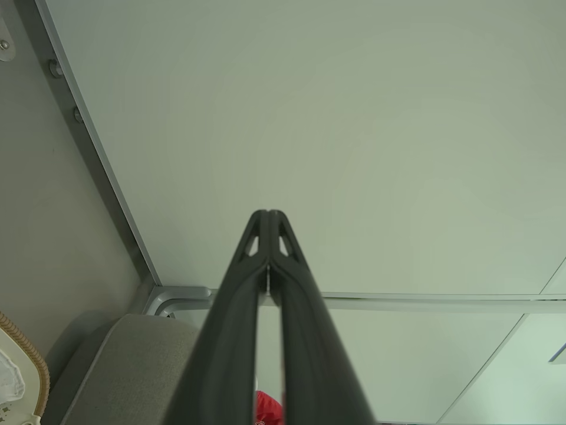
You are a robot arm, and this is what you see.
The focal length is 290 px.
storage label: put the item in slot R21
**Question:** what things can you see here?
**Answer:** gripper fingers, pale panels, metal trim, a grey rounded thing, something red, and a whitish item with a tan edge

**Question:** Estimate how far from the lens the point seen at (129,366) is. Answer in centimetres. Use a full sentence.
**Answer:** The estimated depth of the point seen at (129,366) from the camera is 54.5 centimetres.

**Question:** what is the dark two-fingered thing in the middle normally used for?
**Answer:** it's used for gripping and picking things up.

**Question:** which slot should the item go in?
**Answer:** slot R21

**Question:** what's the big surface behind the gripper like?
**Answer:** plain pale panels with metal trim

